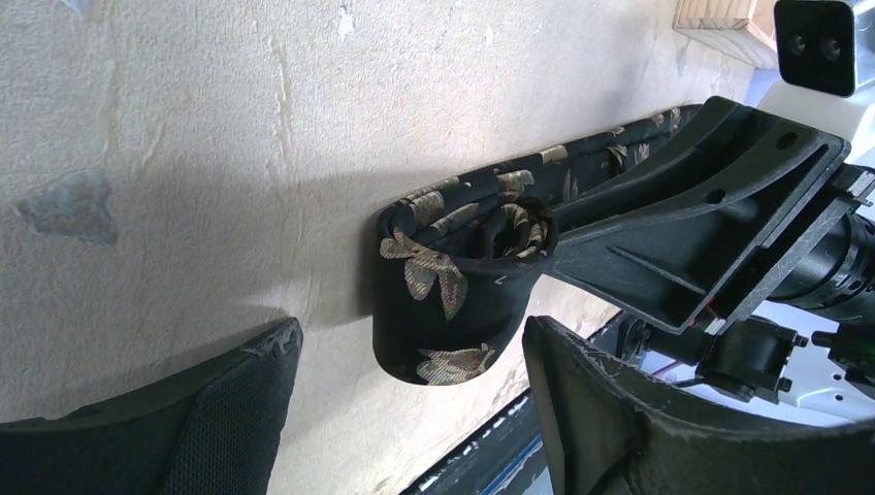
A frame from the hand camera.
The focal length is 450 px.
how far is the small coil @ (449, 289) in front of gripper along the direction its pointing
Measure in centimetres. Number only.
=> 0.6
